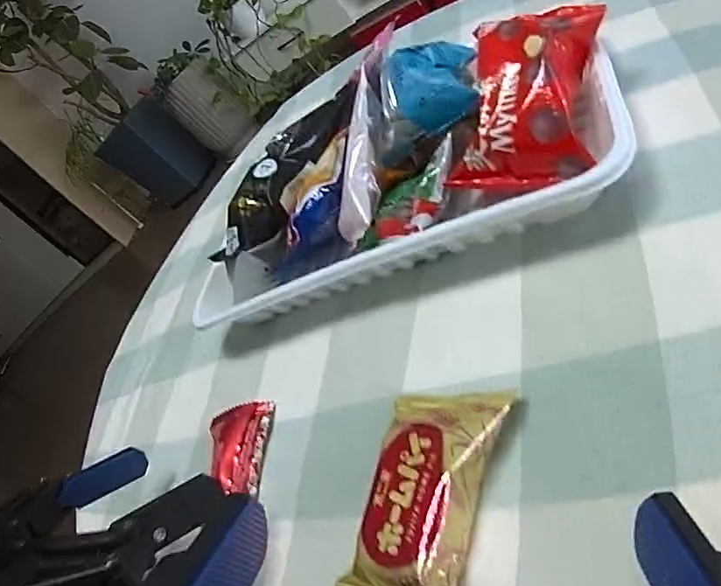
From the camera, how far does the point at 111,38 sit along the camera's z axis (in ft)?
7.078

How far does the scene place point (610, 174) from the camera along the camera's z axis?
177 millimetres

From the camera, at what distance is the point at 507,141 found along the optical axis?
0.222m

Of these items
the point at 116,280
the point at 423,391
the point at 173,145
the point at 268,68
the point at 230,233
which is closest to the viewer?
the point at 423,391

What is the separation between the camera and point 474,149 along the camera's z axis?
233mm

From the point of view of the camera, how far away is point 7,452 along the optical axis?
2729 mm

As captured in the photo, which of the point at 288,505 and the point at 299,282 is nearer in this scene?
the point at 288,505

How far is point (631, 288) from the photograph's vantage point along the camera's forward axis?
0.175 meters

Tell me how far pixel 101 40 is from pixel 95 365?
1.502m

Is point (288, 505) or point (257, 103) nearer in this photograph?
point (288, 505)

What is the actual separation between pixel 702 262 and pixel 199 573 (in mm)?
179

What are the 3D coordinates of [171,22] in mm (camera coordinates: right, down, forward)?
(-889, -1225, 2100)

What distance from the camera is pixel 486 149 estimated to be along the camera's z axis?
230mm

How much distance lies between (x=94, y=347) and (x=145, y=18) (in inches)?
59.98

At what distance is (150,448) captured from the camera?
0.340m

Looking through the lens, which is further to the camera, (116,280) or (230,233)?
(116,280)

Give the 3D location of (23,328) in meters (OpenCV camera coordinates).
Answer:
(-2.787, 0.198, 3.765)

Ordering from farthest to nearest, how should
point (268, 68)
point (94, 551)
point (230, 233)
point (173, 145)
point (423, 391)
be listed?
1. point (173, 145)
2. point (268, 68)
3. point (230, 233)
4. point (423, 391)
5. point (94, 551)

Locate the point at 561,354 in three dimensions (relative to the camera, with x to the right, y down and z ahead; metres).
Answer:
(0.070, 0.021, 0.178)

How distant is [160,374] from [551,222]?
307 mm

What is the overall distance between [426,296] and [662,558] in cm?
17.1

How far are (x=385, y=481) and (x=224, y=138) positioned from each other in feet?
7.501

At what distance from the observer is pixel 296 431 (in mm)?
247
